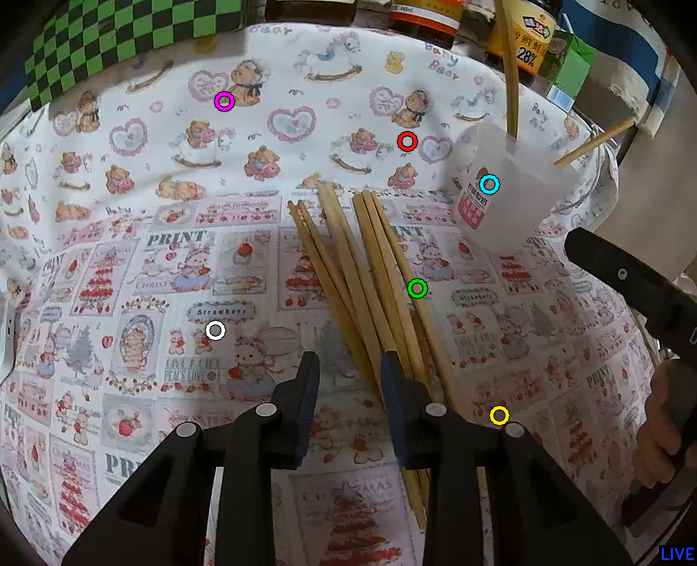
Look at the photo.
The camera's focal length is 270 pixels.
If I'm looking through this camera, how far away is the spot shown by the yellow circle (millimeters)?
The depth is 133 mm.
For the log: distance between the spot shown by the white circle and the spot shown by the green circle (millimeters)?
They're about 130 mm apart.
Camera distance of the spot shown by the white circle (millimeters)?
It's about 141 mm away.
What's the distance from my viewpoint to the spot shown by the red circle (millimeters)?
Close to 204 mm.
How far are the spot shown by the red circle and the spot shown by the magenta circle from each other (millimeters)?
Roughly 154 mm.
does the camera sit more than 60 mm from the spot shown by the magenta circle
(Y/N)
Y
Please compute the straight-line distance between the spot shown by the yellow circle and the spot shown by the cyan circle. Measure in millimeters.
Approximately 167 mm.
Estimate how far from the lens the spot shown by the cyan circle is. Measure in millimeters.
It's about 176 mm away.
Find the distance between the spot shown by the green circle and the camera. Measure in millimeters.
Around 175 mm.
